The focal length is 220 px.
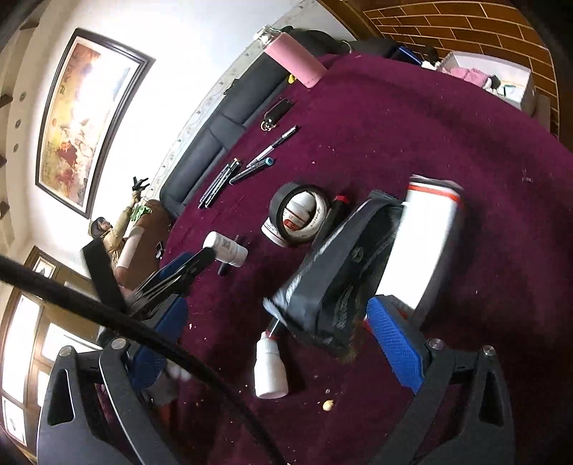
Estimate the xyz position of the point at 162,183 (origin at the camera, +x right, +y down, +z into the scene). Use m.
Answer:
(-1.045, -0.484, 1.811)

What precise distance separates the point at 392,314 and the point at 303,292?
65mm

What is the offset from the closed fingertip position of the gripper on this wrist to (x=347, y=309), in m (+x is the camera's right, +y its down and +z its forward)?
(0.045, 0.012, 0.005)

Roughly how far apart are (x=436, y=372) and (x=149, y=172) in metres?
2.14

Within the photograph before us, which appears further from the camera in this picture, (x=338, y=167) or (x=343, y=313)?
(x=338, y=167)

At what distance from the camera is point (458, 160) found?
12.3 cm

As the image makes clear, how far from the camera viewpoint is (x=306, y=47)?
1.00 m

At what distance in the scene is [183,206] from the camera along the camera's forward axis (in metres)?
1.70

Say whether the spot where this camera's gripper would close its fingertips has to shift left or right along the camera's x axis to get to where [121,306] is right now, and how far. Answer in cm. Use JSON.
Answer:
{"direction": "left", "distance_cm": 15.7}

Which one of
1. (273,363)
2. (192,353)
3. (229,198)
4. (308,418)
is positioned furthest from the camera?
(229,198)

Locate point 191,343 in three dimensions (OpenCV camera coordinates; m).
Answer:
(-0.142, 0.182, 0.322)

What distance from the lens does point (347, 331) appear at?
13.0 centimetres

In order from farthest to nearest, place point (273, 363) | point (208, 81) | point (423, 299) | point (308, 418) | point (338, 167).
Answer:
point (208, 81) > point (338, 167) > point (273, 363) > point (308, 418) > point (423, 299)

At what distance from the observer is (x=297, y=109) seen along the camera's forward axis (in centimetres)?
40.8

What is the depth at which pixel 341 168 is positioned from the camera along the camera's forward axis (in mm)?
233

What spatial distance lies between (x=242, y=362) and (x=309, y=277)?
0.469 ft

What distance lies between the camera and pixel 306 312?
0.447 feet

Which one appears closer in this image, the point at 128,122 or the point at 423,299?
the point at 423,299

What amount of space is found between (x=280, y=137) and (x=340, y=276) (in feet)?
1.07

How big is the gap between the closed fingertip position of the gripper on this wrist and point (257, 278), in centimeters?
13.8

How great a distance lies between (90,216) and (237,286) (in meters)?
2.63

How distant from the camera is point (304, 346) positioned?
0.551 ft

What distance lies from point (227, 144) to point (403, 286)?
1.51m

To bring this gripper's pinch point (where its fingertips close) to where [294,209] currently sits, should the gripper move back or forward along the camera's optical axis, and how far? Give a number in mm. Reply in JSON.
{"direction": "forward", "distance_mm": 76}

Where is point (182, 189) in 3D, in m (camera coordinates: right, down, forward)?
(-0.741, -0.371, 1.622)

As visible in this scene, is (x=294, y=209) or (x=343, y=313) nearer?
(x=343, y=313)

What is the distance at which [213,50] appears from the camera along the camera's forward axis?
1.11 meters
